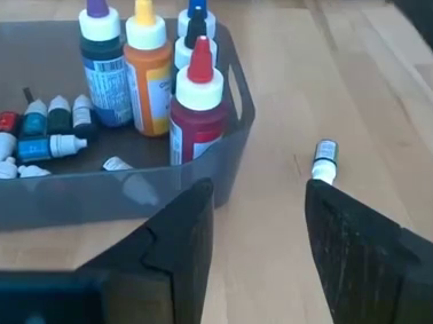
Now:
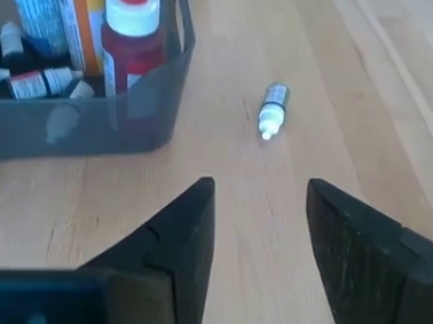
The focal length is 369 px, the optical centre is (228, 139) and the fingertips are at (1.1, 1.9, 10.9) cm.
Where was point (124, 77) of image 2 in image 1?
[191, 146]
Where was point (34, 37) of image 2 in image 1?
[102, 108]
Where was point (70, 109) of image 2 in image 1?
[141, 177]
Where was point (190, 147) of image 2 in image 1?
[248, 205]
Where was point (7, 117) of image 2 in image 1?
[88, 187]
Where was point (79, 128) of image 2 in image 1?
[149, 194]
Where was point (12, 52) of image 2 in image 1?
[82, 122]
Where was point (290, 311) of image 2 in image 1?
out of view
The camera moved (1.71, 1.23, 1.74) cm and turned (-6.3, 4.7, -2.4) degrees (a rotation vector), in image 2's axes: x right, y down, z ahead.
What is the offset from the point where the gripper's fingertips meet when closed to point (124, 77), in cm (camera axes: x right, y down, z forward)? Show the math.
In image 1: (191, 146)
Lens distortion: small
With the camera's turn undone = (191, 146) rotated by (6.3, -4.7, 2.4) degrees = (160, 103)
Parallax in x = 160 - 124 = 36 px
Pixels from centre = 160 - 228 = -68 px
Depth = (focal length * move right - pixels from centre * move ahead) / parallax = (369 * 1.71 - (-68) * 1.74) / 36 = (630.99 - (-118.32)) / 36 = 749.31 / 36 = 20.8 cm
Right of the camera = (x - centre x) * depth / focal length = (124 - 228) * 20.8 / 369 = -5.9 cm
Down from the camera = (y - centre y) * depth / focal length = (77 - 139) * 20.8 / 369 = -3.5 cm
Offset = (right, down, depth) - fingertips = (-5.9, -3.5, 20.8) - (1.1, 1.9, 10.9) = (-7.0, -5.4, 9.9) cm
Between the fingers? no
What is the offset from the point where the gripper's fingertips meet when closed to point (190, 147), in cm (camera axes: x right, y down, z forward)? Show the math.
In image 1: (248, 205)
Lens distortion: small
With the camera's turn undone = (248, 205) rotated by (6.3, -4.7, 2.4) degrees = (216, 164)
Parallax in x = 216 - 190 = 26 px
Pixels from centre = 216 - 228 = -12 px
Depth = (focal length * move right - pixels from centre * move ahead) / parallax = (369 * 1.71 - (-12) * 1.74) / 26 = (630.99 - (-20.88)) / 26 = 651.87 / 26 = 25.1 cm
Right of the camera = (x - centre x) * depth / focal length = (190 - 228) * 25.1 / 369 = -2.6 cm
Down from the camera = (y - centre y) * depth / focal length = (147 - 139) * 25.1 / 369 = 0.5 cm
Offset = (right, down, depth) - fingertips = (-2.6, 0.5, 25.1) - (1.1, 1.9, 10.9) = (-3.7, -1.4, 14.2) cm
Between the fingers? no
